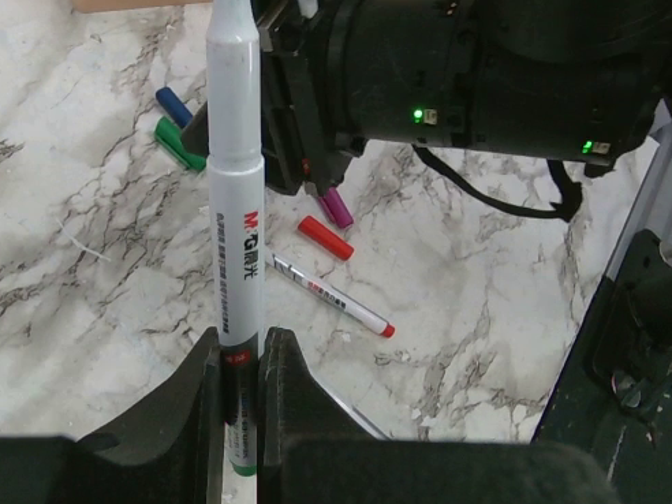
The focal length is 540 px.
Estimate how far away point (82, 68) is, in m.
0.352
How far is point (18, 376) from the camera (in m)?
0.269
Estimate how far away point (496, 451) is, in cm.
3.5
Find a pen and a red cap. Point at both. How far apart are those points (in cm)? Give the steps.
Pen: pixel (234, 171), depth ≈ 8.9 cm
Red cap: pixel (310, 226), depth ≈ 36.4 cm
Gap across the image ≈ 3.5 cm
Depth gap = 36.4 - 8.9 = 27.5 cm
Distance = √(gap across the image² + depth gap²) = √(3.5² + 27.5²) = 27.7 cm
